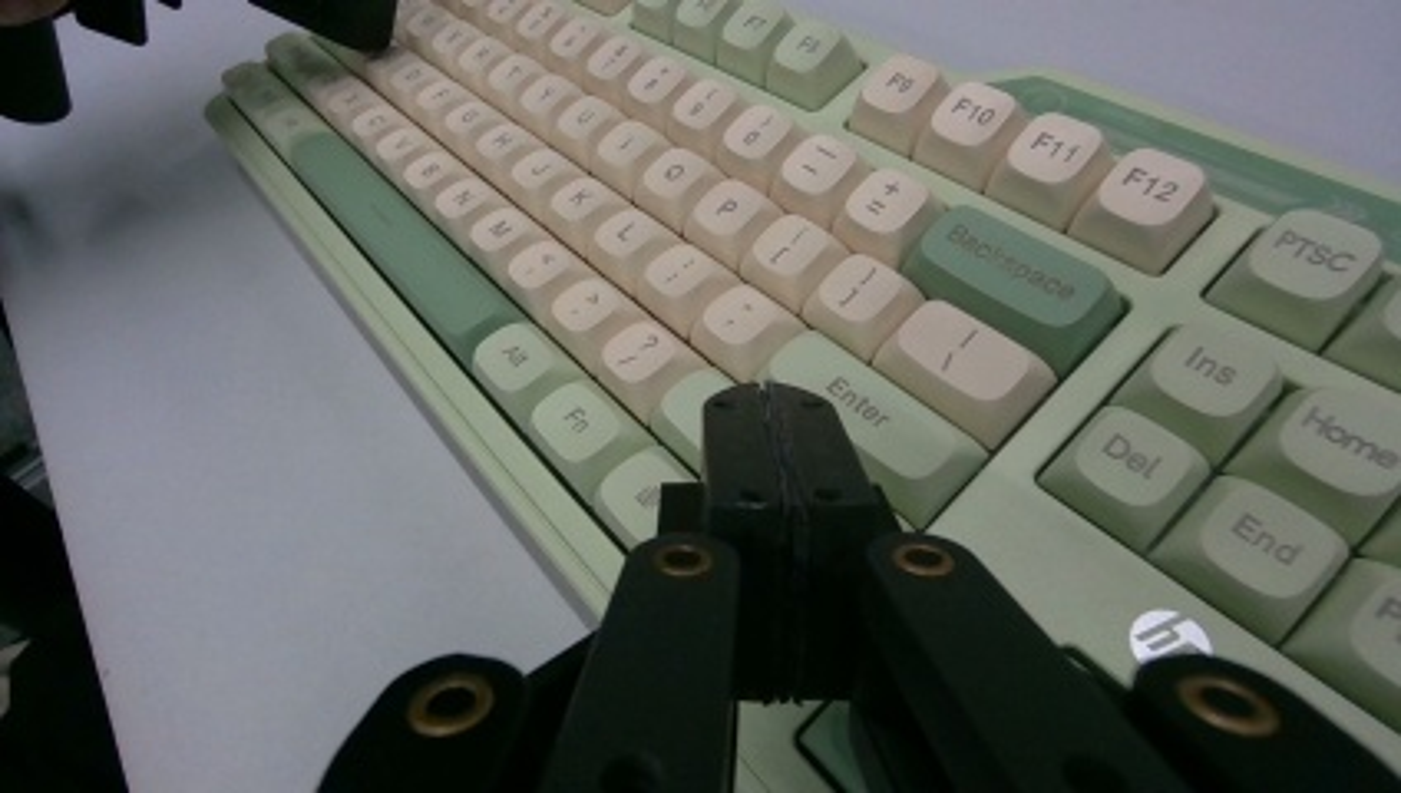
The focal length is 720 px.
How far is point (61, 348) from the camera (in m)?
0.234
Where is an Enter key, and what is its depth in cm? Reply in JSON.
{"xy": [873, 424], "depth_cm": 12.3}
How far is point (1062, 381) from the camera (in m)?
0.125
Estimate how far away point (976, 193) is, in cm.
14.7
